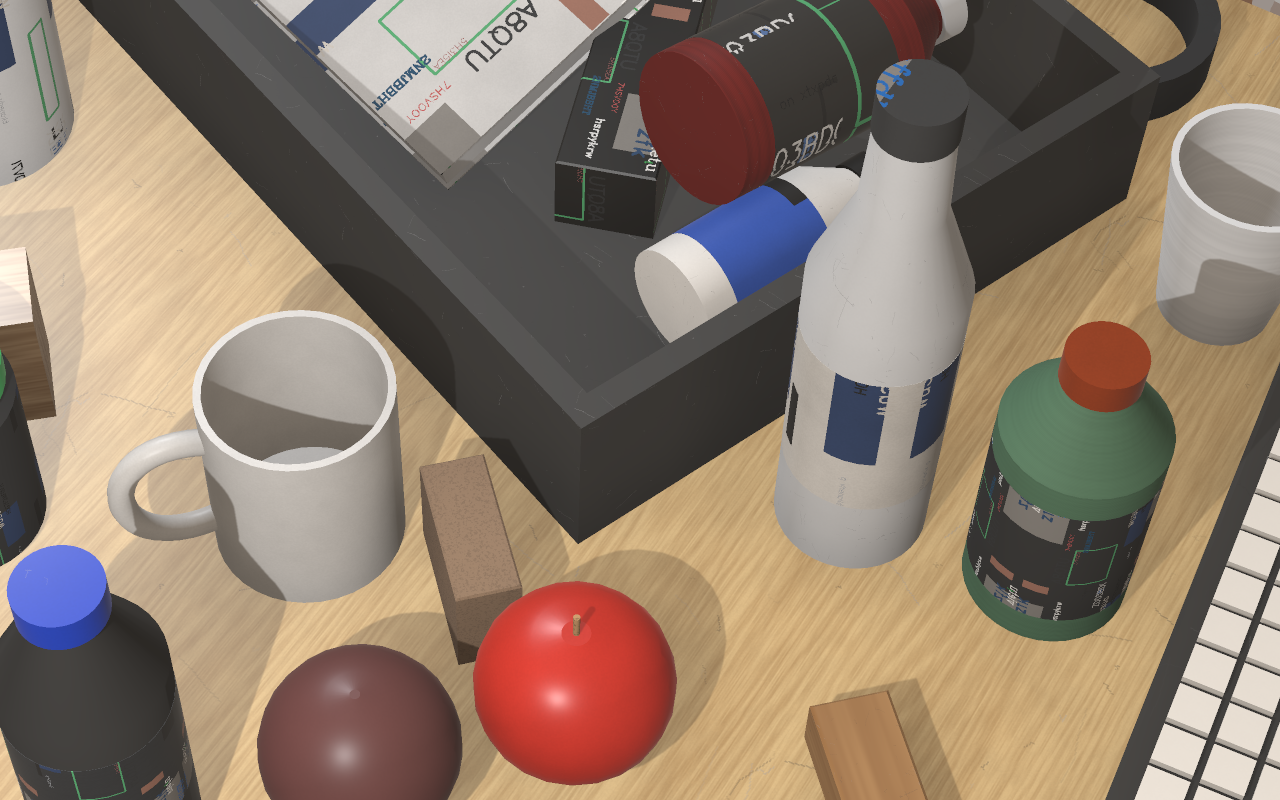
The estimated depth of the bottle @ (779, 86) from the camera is 99 cm.
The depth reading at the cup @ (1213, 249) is 100 cm.
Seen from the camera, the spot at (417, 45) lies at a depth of 108 cm.
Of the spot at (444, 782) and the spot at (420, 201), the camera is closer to the spot at (444, 782).
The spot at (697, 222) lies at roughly 102 cm from the camera.
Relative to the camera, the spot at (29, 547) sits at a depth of 97 cm.
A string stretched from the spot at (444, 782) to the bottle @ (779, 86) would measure 31 cm.
